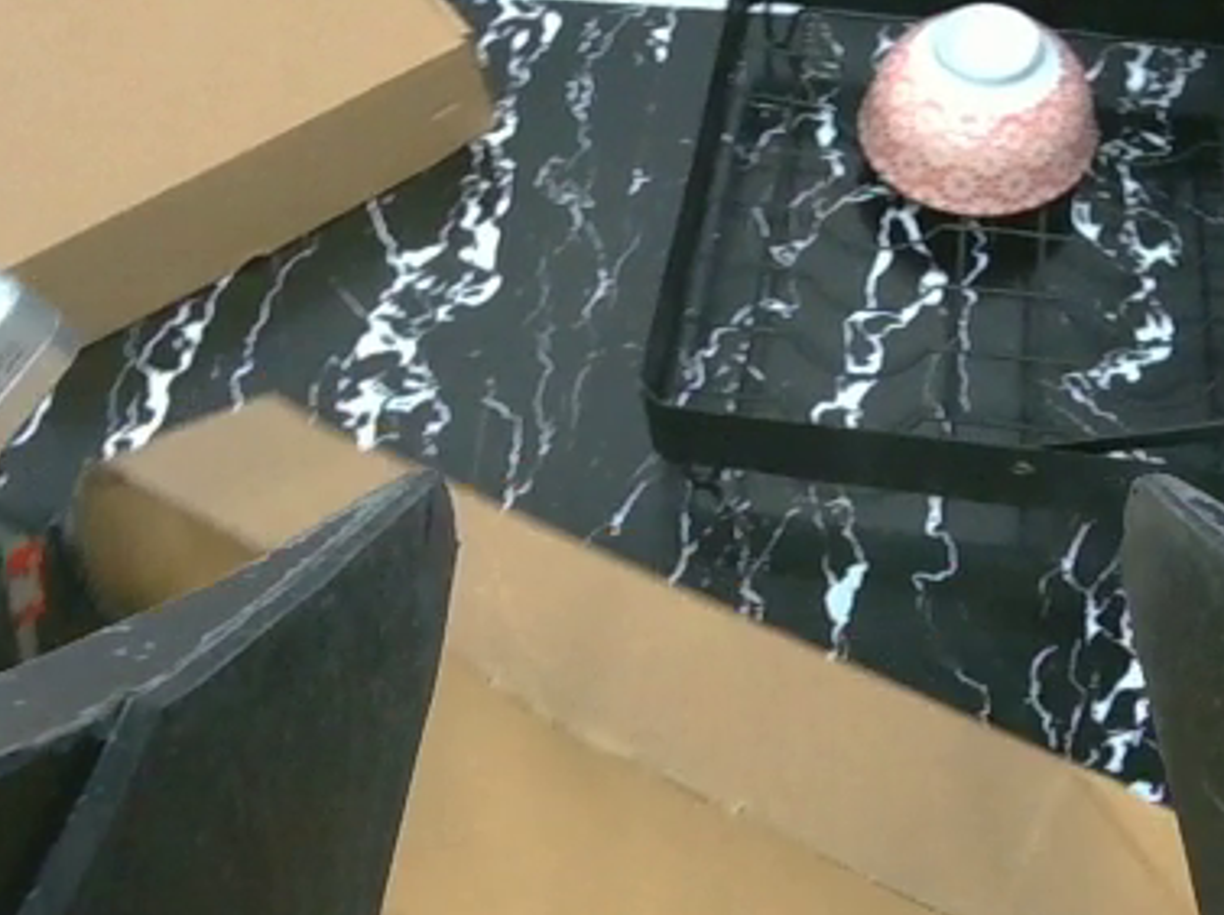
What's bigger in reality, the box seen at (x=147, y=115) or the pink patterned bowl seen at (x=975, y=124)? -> The box.
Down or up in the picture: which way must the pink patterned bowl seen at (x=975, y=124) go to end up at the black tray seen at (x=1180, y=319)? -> Down.
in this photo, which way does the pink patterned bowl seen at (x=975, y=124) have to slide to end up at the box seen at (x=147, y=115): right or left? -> Left.
